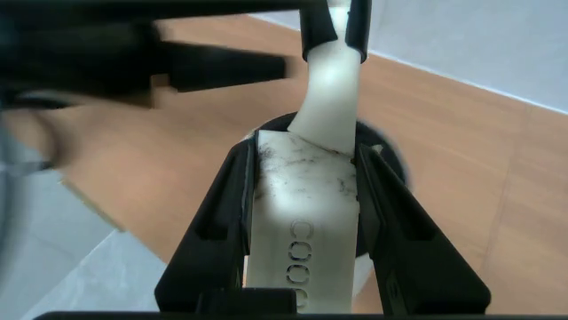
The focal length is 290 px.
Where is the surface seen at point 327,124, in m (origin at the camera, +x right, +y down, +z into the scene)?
(0.018, -0.014, 0.115)

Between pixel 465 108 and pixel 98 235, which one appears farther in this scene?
pixel 98 235

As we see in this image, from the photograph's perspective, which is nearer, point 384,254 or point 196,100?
point 384,254

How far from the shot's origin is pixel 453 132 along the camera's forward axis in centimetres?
50.5

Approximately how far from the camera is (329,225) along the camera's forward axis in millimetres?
110

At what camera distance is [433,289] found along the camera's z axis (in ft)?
0.215

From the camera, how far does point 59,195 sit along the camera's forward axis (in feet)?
3.191

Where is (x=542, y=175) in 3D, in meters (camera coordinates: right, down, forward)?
(0.404, 0.025, 0.440)

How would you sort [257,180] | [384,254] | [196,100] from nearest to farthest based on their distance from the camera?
[384,254], [257,180], [196,100]

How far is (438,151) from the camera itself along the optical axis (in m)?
0.480

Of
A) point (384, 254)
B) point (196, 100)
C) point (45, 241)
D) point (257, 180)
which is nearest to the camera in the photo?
point (384, 254)

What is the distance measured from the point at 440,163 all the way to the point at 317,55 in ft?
1.403

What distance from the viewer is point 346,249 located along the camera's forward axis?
4.40 inches

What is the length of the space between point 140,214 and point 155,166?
94mm

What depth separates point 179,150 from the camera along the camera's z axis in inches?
20.71

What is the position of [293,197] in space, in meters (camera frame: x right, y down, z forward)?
(0.004, 0.015, 0.110)

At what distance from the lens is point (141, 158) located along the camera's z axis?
52.1 cm

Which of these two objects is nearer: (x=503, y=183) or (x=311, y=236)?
(x=311, y=236)

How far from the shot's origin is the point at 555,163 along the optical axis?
1.487ft

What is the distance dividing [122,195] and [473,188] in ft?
1.830

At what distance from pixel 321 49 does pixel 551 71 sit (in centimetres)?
59.0

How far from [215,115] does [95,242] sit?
39.87 inches

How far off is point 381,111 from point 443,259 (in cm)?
51.4
